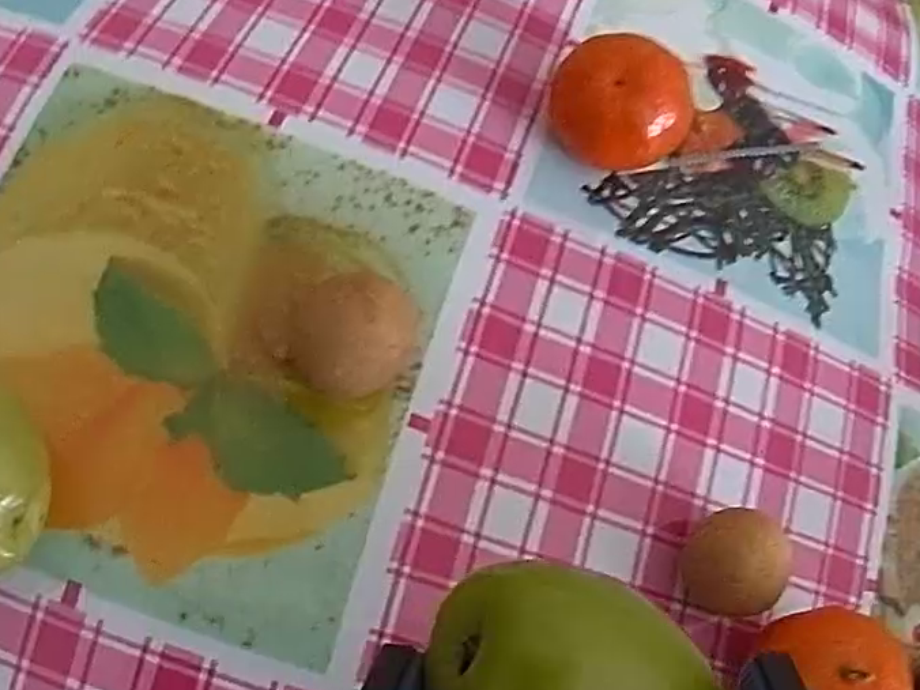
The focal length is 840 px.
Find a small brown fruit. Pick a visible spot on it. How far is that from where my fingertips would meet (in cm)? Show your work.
Where the fingertips would meet: at (574, 664), depth: about 13.1 cm
Small brown fruit: at (353, 332), depth: about 15.8 cm
Forward = object depth - fingertip depth = 15.8 - 13.1 = 2.7 cm
Right of the fingertips: about -4.3 cm
Down from the fingertips: about -5.7 cm
Distance = sqrt(forward^2 + right^2 + down^2) = sqrt(2.7^2 + (-4.3)^2 + (-5.7)^2) = 7.6 cm
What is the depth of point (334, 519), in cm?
17.0
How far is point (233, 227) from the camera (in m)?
0.176
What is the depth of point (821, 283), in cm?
23.9
